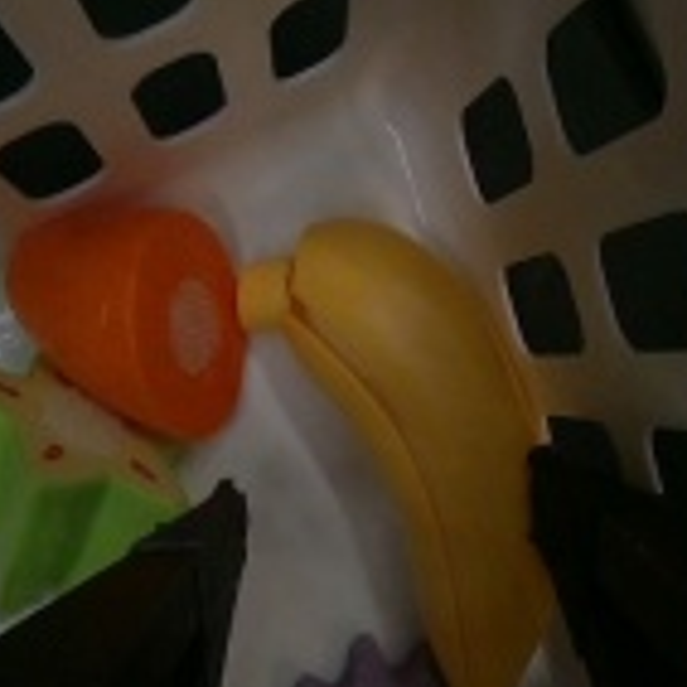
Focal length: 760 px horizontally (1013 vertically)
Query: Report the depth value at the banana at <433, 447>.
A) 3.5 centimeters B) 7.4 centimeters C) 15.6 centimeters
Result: C)
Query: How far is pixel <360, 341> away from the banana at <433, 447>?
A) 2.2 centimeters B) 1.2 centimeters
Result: A)
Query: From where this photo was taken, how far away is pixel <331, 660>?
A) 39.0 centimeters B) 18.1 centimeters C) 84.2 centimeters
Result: B)
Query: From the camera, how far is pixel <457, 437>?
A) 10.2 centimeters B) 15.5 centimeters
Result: B)
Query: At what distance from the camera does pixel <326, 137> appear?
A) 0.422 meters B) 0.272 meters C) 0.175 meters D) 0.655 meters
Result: C)
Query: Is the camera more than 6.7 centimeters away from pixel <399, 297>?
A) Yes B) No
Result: A)
